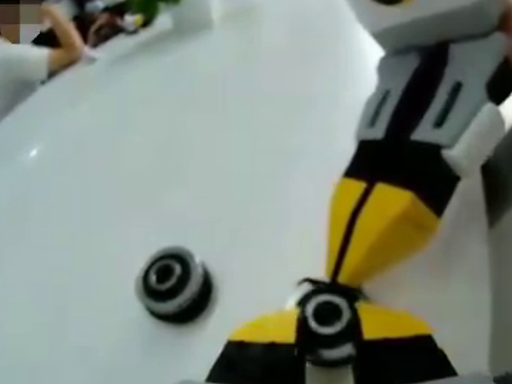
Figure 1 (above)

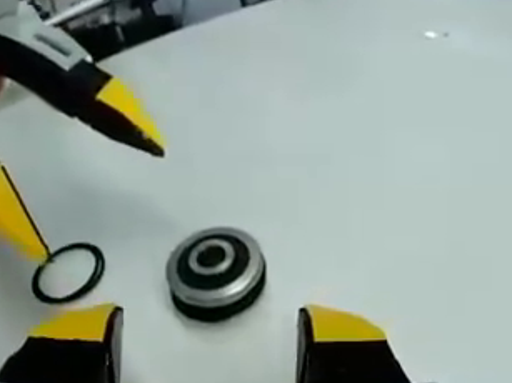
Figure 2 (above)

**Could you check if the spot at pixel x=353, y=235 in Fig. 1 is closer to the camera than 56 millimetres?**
Nope.

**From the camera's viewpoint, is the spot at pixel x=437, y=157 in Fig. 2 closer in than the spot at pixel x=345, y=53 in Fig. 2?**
Yep.

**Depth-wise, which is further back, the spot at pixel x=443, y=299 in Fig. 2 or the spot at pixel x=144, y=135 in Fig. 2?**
The spot at pixel x=144, y=135 in Fig. 2.

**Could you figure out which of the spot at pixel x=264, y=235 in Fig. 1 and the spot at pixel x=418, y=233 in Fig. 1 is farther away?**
The spot at pixel x=264, y=235 in Fig. 1.

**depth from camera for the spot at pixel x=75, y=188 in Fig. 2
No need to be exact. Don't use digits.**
Two hundred forty millimetres.

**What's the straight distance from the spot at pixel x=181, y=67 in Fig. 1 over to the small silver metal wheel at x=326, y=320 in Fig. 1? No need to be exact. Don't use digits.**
Four hundred sixty-six millimetres.

